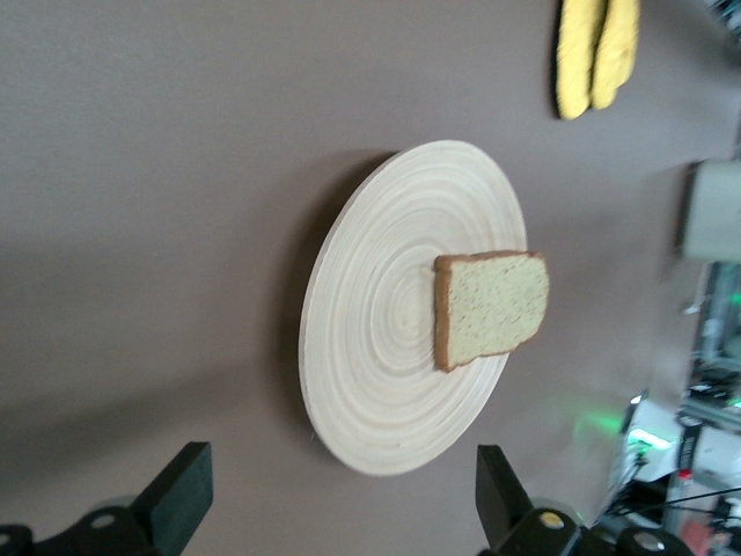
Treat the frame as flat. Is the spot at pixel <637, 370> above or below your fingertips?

above

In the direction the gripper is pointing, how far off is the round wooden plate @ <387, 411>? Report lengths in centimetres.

around 23.7 centimetres

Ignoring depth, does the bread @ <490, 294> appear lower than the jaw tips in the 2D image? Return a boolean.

false

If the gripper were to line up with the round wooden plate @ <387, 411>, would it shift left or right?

right

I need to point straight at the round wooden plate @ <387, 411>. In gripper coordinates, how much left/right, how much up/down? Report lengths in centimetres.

2.2 centimetres to the right and 7.5 centimetres down

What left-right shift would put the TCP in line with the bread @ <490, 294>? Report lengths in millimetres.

126 millimetres to the right

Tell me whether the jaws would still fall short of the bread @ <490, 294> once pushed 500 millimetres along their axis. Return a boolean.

false

